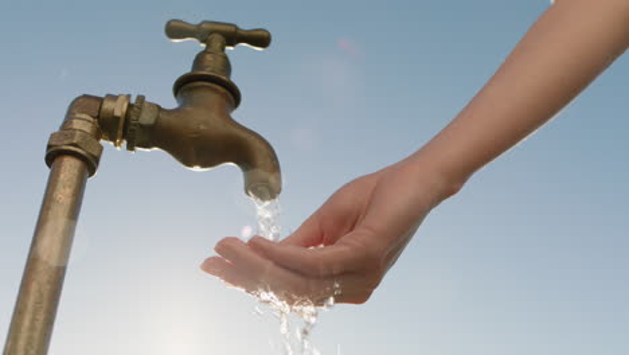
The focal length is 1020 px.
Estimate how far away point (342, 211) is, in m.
0.53
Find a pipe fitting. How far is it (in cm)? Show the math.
Pixel: (78, 133)
Edge pixels: (51, 166), (90, 96)
Apparent span = √((90 - 51)² + (166 - 96)²) = 80 px
Physical span ≈ 4.8 cm
Distance from the camera = focal length · physical span / apparent span = 1020 · 4.8 / 80 = 61.2 cm
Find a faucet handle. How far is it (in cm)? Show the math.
Pixel: (221, 30)
Edge pixels: (165, 27), (270, 39)
Apparent span = √((270 - 165)² + (39 - 27)²) = 106 px
Physical span ≈ 7.6 cm
Distance from the camera = focal length · physical span / apparent span = 1020 · 7.6 / 106 = 73.1 cm
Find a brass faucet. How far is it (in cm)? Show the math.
Pixel: (200, 113)
Edge pixels: (165, 28), (278, 192)
Apparent span = √((278 - 165)² + (192 - 28)²) = 199 px
Physical span ≈ 13.0 cm
Distance from the camera = focal length · physical span / apparent span = 1020 · 13.0 / 199 = 66.6 cm
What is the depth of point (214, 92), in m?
0.69
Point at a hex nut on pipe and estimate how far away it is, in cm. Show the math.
Pixel: (74, 147)
Edge pixels: (49, 141), (101, 152)
Apparent span = √((101 - 49)² + (152 - 141)²) = 53 px
Physical span ≈ 3.2 cm
Distance from the camera = focal length · physical span / apparent span = 1020 · 3.2 / 53 = 61.6 cm
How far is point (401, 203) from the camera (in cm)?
49.0
